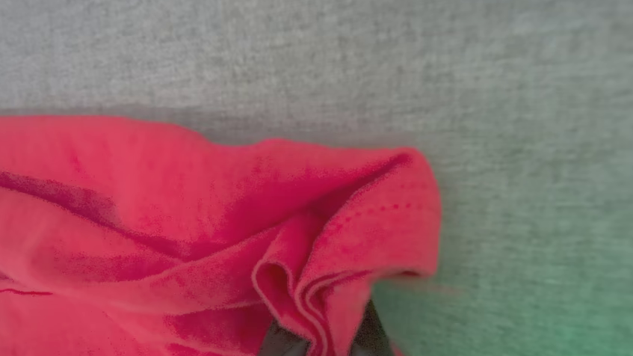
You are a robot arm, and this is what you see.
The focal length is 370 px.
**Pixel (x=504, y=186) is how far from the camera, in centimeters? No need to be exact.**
7 centimeters from the camera.

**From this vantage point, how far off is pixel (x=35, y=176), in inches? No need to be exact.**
Roughly 5 inches.

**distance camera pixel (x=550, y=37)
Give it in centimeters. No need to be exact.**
About 6 centimeters from the camera.

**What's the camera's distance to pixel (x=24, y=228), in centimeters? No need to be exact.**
Looks like 12 centimeters.

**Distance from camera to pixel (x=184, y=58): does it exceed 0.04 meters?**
yes

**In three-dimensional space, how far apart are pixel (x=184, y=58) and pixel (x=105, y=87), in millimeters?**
I'd say 31 millimeters.

